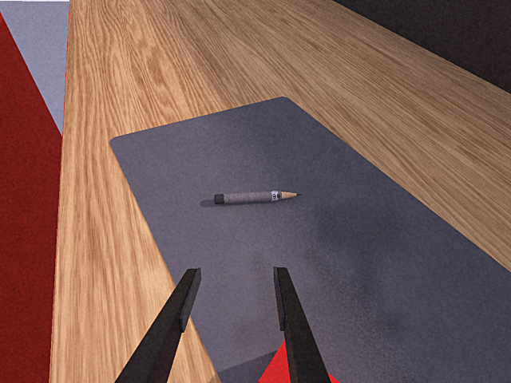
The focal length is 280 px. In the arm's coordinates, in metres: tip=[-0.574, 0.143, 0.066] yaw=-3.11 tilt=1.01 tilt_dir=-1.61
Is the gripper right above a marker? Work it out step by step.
Marker: at (252, 197)
Spot straight below the gripper: (230, 335)
Error right in the image ≈ 0.020 m
Error up in the image ≈ 0.151 m
Image right, in the arm's axes = (cos(yaw), sin(yaw)) = (cos(-3.11), sin(-3.11)) = (-1.000, -0.032)
Image up, in the arm's axes = (-sin(yaw), cos(yaw)) = (0.032, -1.000)
Move = error right · image right + error up · image up = 0.020 · (-1.000, -0.032) + 0.151 · (0.032, -1.000) = (-0.015, -0.152) m
New position = tip + move = (-0.574, 0.143) + (-0.015, -0.152) = (-0.589, -0.009) m
Distance to move = √((-0.015)² + (-0.152)²) = 0.153 m
Lined up (within 0.02 m)? 0.153 ≥ 0.02, so no
